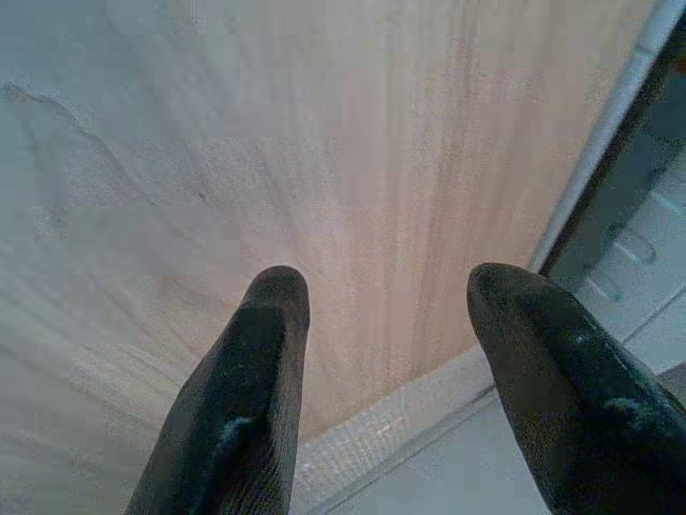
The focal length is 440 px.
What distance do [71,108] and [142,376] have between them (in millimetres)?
149

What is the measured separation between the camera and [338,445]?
1.666 ft

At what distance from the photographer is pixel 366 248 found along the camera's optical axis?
0.238 metres

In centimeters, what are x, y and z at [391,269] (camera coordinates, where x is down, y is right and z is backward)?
(0.9, 3.0, -27.1)

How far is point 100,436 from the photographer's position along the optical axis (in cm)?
23.9

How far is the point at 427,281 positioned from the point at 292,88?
0.200 metres

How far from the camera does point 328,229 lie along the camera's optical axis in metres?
0.208

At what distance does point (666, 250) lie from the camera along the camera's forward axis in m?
0.427

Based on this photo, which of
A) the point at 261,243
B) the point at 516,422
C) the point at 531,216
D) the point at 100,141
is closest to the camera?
the point at 516,422

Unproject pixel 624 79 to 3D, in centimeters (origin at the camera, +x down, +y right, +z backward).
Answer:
(-10.1, 16.1, -24.4)

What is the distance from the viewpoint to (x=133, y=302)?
7.01 inches

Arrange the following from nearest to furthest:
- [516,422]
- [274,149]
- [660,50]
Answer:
1. [516,422]
2. [274,149]
3. [660,50]

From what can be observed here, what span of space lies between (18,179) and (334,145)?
0.341ft

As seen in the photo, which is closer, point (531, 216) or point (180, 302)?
point (180, 302)

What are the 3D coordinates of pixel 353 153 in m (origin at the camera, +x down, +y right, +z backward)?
(-0.043, 0.004, -0.179)

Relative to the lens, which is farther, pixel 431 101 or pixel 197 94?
pixel 431 101

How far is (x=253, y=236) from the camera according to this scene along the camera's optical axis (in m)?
0.184

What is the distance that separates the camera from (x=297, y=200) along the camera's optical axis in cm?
18.1

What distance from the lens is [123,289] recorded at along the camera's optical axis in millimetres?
170

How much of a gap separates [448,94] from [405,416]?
1.653 ft

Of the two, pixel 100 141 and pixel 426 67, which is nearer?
pixel 100 141

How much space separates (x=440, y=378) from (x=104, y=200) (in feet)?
1.547

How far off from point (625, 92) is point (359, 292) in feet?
0.656
